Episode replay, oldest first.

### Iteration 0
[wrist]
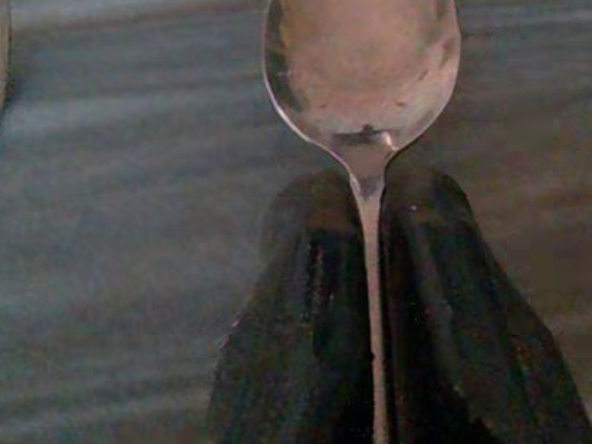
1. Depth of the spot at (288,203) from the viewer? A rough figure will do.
~0.10 m
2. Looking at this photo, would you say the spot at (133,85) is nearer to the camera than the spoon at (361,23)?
no
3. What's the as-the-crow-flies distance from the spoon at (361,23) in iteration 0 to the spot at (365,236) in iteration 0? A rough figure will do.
~0.05 m

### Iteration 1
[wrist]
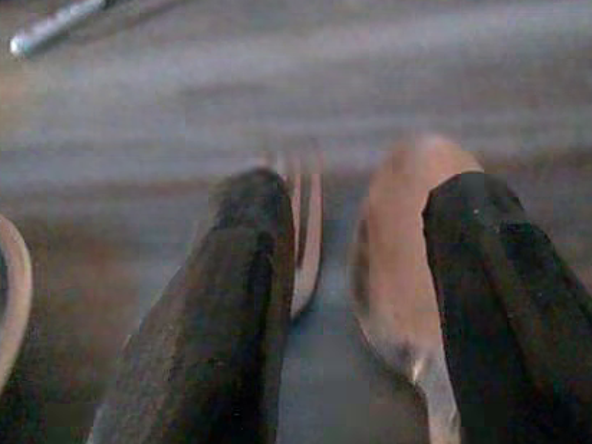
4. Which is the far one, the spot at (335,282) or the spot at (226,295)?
the spot at (335,282)
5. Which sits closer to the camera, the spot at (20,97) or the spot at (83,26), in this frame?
the spot at (20,97)

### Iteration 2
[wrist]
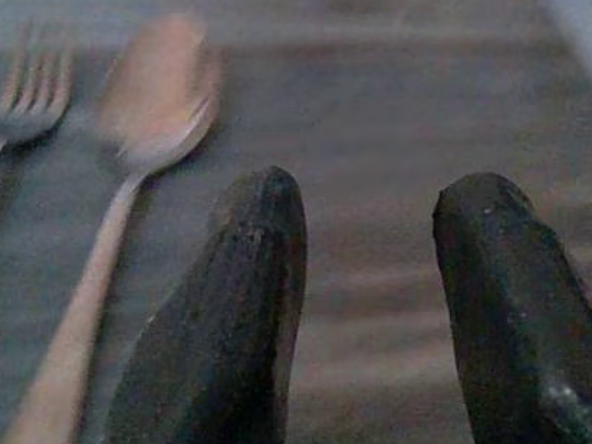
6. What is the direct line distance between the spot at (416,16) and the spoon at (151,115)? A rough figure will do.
~0.15 m
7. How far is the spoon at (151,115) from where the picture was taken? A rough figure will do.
~0.19 m
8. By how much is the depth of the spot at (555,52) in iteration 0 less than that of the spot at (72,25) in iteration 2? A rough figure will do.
0.10 m

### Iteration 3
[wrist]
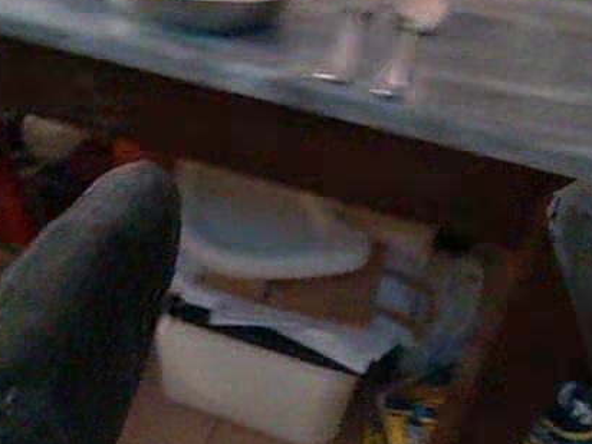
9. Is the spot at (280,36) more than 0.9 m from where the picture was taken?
no
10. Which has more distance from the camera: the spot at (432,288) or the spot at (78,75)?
the spot at (432,288)
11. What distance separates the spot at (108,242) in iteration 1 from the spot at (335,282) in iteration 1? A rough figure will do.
~0.08 m
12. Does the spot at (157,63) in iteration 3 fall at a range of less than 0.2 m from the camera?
no
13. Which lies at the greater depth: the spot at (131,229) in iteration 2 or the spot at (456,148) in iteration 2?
the spot at (456,148) in iteration 2
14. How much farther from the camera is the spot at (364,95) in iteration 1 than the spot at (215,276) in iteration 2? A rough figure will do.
0.15 m
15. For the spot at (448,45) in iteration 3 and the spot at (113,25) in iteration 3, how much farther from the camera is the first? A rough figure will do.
~0.07 m
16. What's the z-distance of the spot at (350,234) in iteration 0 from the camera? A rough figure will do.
~0.08 m
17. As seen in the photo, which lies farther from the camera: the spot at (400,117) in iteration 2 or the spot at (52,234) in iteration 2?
the spot at (400,117) in iteration 2
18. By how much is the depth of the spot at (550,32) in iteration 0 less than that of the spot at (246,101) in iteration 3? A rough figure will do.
0.21 m
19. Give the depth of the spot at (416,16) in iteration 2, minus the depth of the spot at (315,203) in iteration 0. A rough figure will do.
0.18 m
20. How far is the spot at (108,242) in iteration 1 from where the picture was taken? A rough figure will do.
~0.18 m
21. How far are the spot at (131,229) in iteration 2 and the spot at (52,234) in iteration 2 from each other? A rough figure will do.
~0.02 m
